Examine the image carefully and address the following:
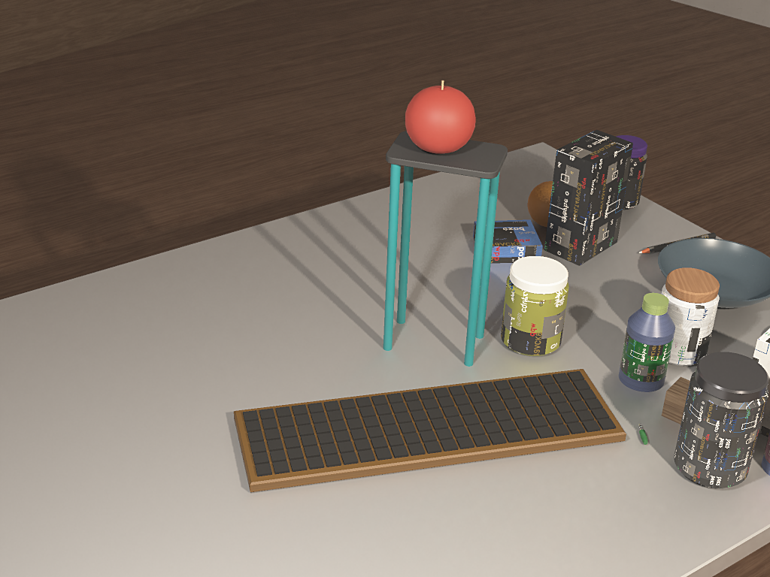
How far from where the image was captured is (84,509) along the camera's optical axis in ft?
4.008

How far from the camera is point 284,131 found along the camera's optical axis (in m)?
3.579

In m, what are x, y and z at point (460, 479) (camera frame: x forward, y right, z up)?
(1.282, 0.083, -0.210)

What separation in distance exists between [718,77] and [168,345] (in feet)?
10.171

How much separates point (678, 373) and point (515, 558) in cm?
40.7

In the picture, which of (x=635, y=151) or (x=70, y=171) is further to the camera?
(x=70, y=171)

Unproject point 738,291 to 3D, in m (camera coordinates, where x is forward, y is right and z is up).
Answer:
(1.634, 0.495, -0.004)

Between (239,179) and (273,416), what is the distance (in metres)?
2.022

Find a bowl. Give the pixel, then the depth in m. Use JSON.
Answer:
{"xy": [726, 264], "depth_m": 1.681}

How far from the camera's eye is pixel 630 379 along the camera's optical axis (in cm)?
143.1

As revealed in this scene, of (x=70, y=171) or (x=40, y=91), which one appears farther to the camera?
(x=40, y=91)

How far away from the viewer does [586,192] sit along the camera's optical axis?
1627mm

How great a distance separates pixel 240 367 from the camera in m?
1.446

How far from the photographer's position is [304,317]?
154.6 centimetres

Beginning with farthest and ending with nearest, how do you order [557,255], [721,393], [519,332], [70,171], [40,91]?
[40,91] → [70,171] → [557,255] → [519,332] → [721,393]

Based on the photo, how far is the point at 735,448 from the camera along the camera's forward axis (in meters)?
1.248

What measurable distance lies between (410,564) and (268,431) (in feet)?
0.792

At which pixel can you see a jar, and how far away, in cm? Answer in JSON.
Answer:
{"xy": [691, 312], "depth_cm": 143.3}

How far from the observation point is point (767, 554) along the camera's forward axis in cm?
210.1
